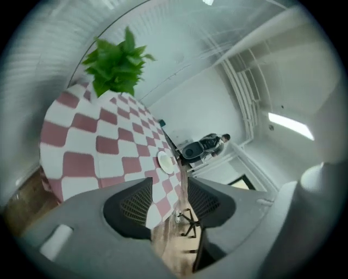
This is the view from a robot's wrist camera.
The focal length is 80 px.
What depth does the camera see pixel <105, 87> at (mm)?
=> roughly 193 millimetres
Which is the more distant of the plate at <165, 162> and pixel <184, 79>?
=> pixel <184, 79>
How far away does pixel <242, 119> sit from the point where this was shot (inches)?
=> roughly 101.5 inches
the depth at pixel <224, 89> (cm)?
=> roughly 219.8 centimetres
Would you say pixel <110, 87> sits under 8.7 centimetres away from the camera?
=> no
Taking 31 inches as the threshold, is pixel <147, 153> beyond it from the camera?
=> no
